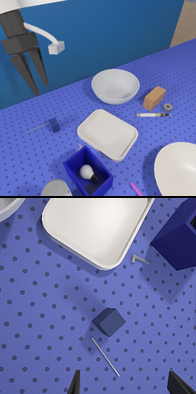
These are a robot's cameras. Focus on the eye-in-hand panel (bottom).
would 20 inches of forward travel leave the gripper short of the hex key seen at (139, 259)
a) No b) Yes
a) No
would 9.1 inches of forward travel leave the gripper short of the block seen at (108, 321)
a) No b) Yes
a) No
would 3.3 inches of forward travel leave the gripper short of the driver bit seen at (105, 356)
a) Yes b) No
a) Yes
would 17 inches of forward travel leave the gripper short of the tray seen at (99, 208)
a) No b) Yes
a) No
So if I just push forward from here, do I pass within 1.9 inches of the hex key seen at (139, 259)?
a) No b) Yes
a) No
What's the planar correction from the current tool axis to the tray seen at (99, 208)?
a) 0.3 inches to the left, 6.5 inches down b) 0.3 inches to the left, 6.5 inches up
b) 0.3 inches to the left, 6.5 inches up
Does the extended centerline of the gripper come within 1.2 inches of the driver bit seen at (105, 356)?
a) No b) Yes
a) No
